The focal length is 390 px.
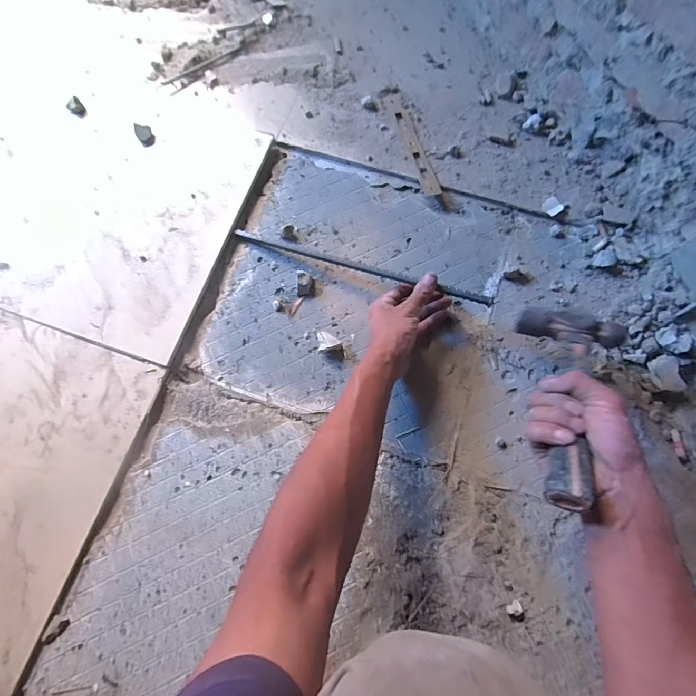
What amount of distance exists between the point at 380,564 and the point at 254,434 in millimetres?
222

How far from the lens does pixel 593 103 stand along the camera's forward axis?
22.16 inches

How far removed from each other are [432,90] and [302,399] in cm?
54.7

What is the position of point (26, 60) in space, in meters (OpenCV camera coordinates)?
(-0.546, -0.487, 0.659)

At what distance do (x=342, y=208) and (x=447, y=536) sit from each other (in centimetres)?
47.9

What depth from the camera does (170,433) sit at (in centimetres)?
51.0

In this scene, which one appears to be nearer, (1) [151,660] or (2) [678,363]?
(1) [151,660]

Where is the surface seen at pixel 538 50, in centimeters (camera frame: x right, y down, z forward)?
(30.0, -46.8, 61.1)

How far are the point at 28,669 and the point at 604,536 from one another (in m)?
0.618

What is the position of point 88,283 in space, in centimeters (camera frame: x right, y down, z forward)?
(-37.1, -9.2, 55.5)

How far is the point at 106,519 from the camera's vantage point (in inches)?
18.90

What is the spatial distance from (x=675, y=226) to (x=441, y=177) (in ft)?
1.064

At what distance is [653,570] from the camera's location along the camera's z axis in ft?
0.965

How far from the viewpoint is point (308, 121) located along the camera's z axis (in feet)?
2.055

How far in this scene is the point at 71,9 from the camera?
0.692 metres

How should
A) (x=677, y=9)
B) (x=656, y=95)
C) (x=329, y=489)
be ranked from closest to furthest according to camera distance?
(x=329, y=489), (x=677, y=9), (x=656, y=95)

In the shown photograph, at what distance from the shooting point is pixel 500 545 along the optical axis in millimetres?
468

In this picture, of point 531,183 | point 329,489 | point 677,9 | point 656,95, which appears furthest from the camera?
point 531,183

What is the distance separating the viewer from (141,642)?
0.445m

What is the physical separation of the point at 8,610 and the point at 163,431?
252 mm

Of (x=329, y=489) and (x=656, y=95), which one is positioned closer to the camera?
(x=329, y=489)

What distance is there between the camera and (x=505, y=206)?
0.587 meters

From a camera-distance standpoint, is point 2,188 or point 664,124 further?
point 2,188
